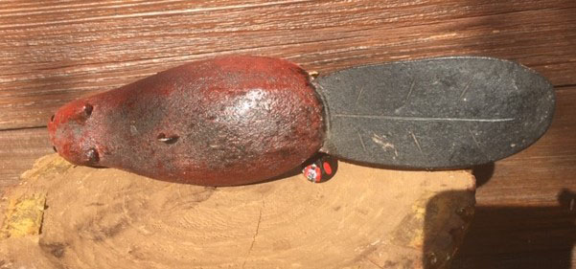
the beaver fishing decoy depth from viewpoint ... 0.390 m
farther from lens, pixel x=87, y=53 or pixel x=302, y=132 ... Pixel x=87, y=53
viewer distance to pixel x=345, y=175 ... 0.419 m
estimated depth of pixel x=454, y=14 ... 0.443 m
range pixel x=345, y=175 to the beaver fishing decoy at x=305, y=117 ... 0.044 m
